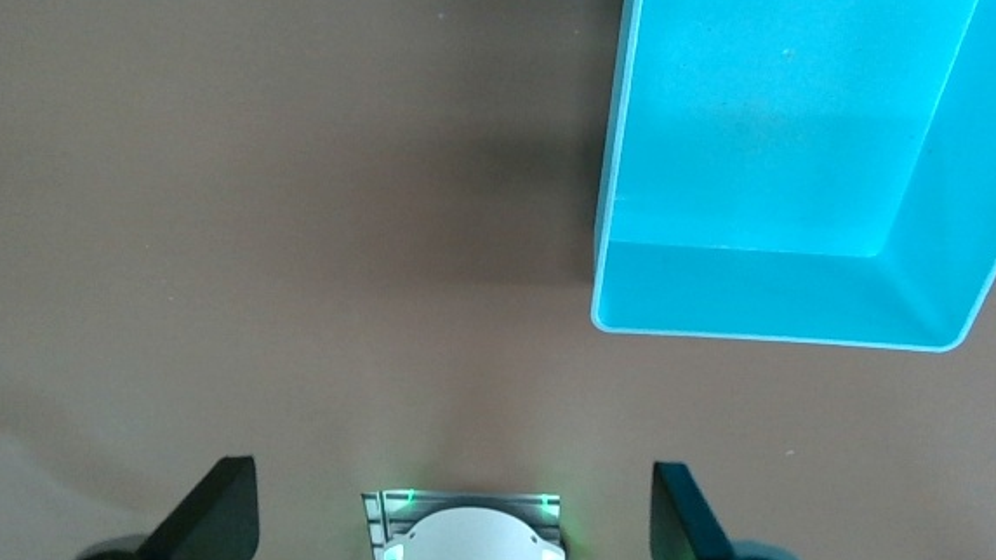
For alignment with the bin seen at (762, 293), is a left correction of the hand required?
no
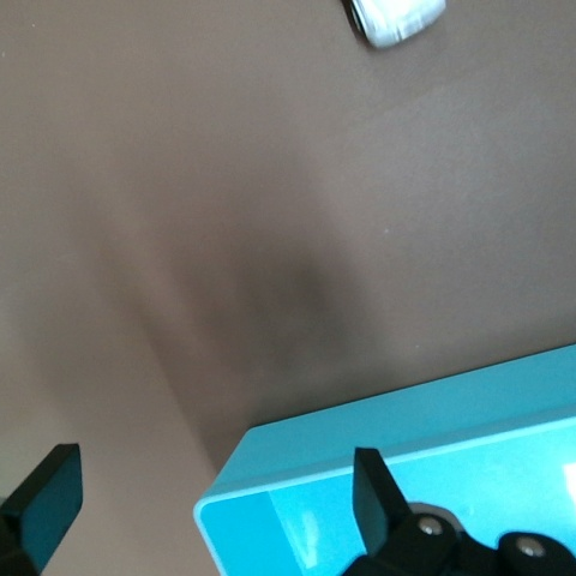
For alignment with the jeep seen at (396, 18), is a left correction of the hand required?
no
